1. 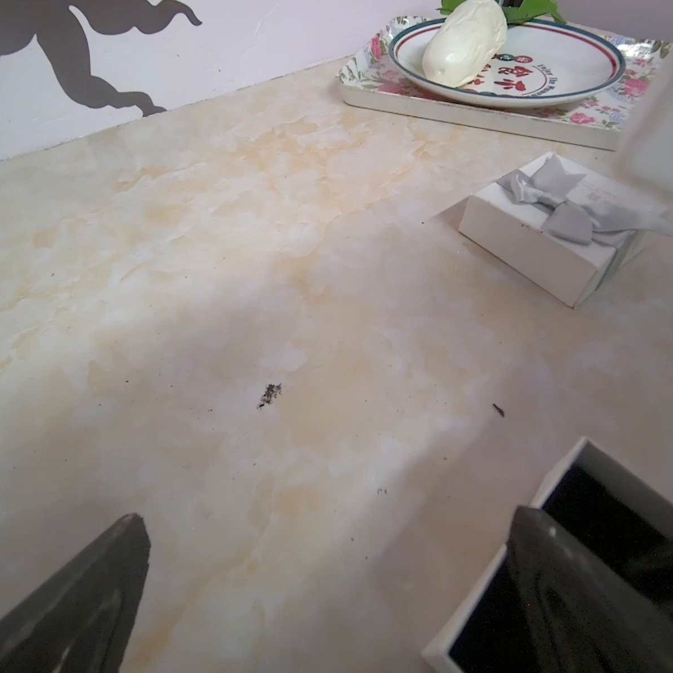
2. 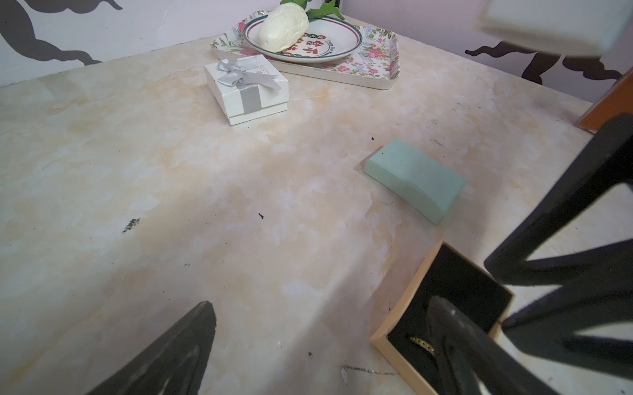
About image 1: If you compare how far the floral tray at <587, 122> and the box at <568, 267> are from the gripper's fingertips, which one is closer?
box
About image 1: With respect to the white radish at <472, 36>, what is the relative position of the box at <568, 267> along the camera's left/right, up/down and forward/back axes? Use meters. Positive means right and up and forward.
[0.003, -0.191, -0.117]
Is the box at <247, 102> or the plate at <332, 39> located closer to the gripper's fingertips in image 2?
box
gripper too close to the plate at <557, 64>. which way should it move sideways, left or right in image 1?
left
